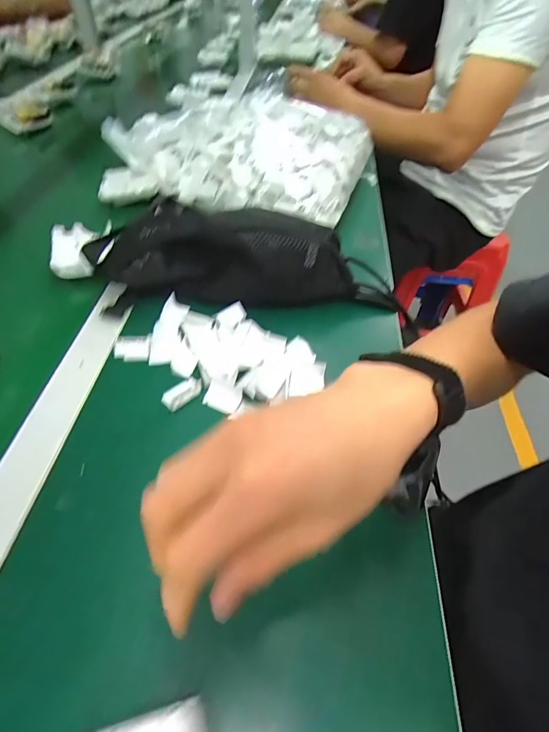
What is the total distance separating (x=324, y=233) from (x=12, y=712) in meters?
0.444

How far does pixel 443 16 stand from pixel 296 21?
3.217 feet

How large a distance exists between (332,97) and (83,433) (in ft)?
2.670

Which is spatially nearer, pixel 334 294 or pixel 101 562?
pixel 101 562

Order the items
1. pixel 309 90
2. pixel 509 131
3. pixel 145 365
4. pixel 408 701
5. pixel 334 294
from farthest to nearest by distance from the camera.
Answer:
pixel 309 90 → pixel 509 131 → pixel 334 294 → pixel 145 365 → pixel 408 701

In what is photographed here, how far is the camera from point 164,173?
554mm

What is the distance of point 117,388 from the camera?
366 millimetres

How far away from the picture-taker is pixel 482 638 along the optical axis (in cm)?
26.9

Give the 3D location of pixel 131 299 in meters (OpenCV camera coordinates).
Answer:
(-0.158, -0.073, 0.431)

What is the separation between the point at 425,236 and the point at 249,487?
877 millimetres

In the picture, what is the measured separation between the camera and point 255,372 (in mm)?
372

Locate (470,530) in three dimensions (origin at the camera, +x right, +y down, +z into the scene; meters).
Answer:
(0.153, 0.128, 0.303)

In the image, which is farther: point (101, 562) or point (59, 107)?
point (59, 107)

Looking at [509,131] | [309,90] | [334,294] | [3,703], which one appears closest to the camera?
[3,703]

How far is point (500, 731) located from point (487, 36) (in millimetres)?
839

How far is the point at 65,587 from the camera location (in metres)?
0.270

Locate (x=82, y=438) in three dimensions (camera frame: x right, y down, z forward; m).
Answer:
(-0.165, 0.062, 0.334)

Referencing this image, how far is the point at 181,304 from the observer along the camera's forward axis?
43.2 cm

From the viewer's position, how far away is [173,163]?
1.881 ft

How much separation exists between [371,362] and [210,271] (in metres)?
0.233

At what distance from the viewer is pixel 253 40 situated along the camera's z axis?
1.177 metres

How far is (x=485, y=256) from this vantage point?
95.0 centimetres

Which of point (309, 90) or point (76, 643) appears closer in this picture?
point (76, 643)
